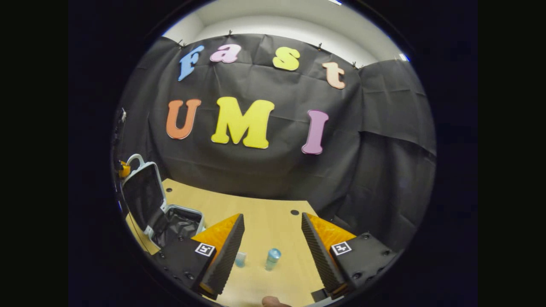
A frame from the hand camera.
Is it the spot at pixel (x=323, y=131) or the wooden table at (x=264, y=217) that's farther from the camera?
The spot at pixel (x=323, y=131)

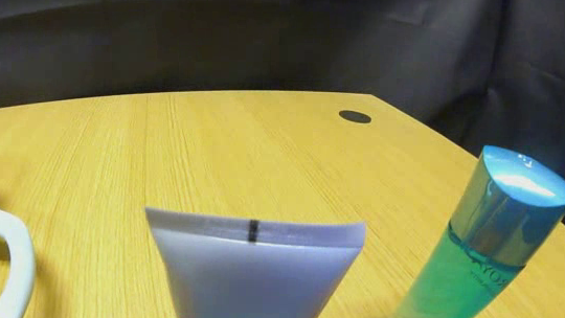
Is it the spot at pixel (x=378, y=122) or the tube at (x=251, y=288) that's farther from the camera?
The spot at pixel (x=378, y=122)

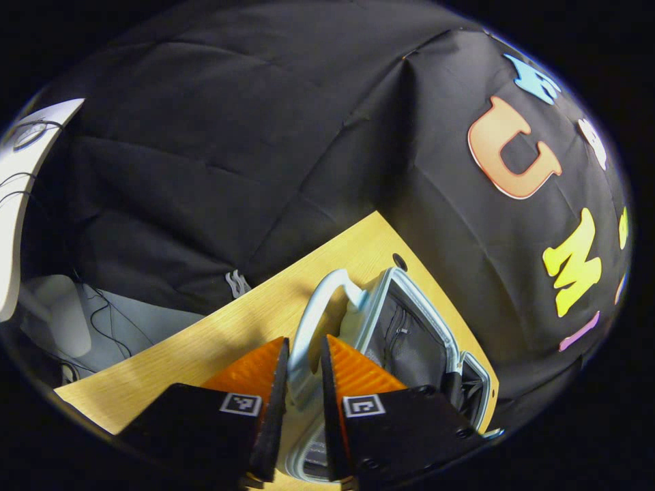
Is it the small pale-blue suitcase at (x=424, y=303) or the wooden table at (x=205, y=341) that's farther from the camera?
The small pale-blue suitcase

